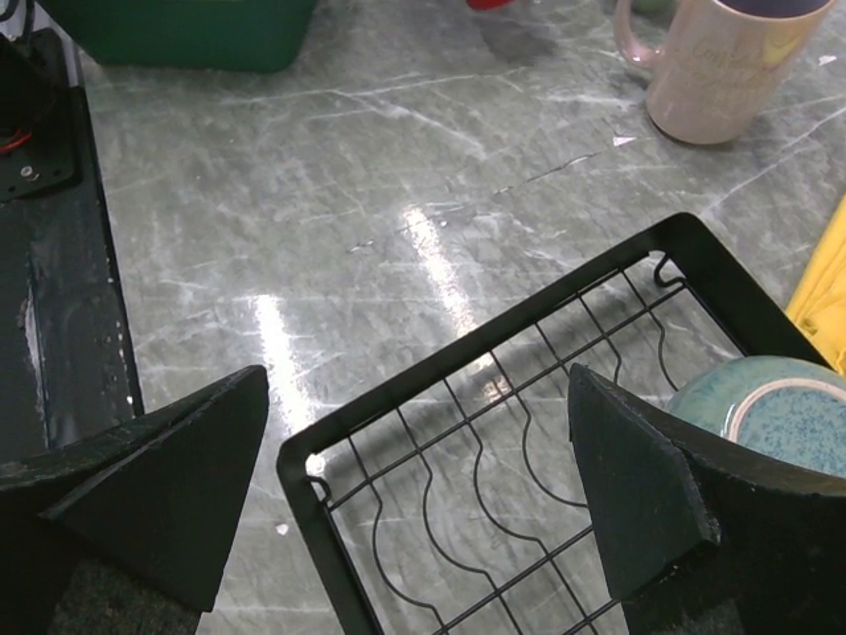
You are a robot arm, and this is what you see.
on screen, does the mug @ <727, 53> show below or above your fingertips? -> above
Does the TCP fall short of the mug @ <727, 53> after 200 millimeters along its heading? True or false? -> true
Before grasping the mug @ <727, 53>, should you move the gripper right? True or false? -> true
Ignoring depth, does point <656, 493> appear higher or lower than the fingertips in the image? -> lower
